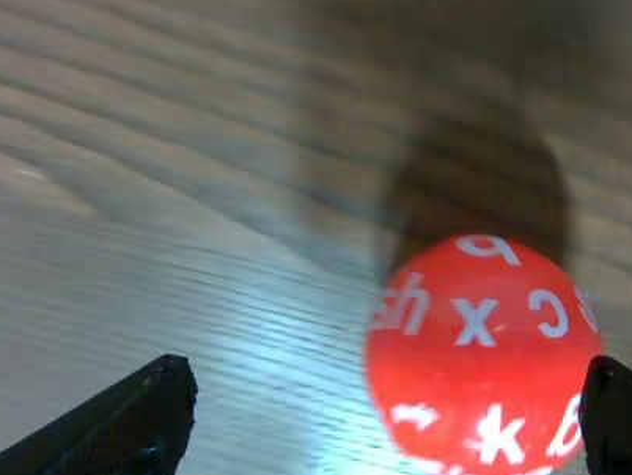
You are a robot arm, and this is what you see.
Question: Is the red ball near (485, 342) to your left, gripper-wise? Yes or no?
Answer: no

